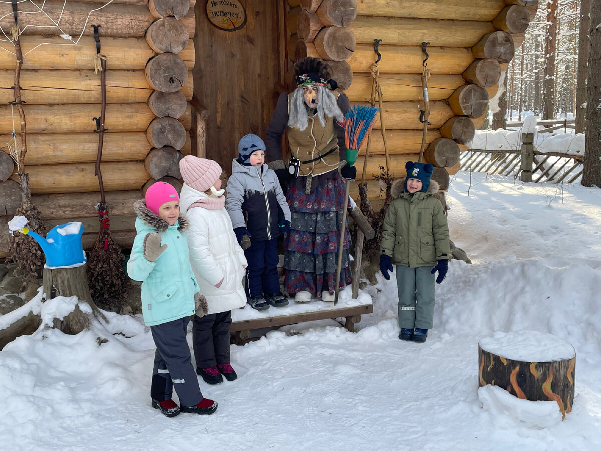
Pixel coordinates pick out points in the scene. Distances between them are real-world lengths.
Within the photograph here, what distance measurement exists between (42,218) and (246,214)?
75.7 inches

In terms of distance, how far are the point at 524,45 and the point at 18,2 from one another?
34.4m

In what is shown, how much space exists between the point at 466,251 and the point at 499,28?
2.99m

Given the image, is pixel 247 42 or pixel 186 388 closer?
pixel 186 388

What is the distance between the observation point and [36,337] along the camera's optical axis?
3.98 metres

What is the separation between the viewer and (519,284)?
191 inches

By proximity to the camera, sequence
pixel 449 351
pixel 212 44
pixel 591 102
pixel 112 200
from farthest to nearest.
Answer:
pixel 591 102 → pixel 212 44 → pixel 112 200 → pixel 449 351

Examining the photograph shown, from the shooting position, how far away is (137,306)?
504 centimetres

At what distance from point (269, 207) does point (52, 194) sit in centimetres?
211

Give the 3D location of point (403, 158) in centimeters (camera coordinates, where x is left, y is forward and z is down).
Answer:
(-122, 630, -79)

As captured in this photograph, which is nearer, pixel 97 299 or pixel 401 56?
pixel 97 299

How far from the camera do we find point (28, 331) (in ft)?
14.2

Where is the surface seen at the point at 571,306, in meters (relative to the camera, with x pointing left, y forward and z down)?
(-2.28, 4.48, 0.68)

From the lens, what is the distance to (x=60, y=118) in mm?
4746

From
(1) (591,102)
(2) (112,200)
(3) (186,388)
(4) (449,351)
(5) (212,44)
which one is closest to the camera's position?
(3) (186,388)

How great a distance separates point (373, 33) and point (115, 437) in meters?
4.56

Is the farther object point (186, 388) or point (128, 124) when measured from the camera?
point (128, 124)

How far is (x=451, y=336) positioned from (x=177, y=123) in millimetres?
3065

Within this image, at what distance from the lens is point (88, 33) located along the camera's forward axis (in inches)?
182

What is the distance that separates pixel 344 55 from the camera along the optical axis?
5.14 m

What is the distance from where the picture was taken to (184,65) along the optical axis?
15.2ft

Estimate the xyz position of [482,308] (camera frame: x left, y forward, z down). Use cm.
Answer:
(-165, 482, 75)

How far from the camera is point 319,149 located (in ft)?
15.8
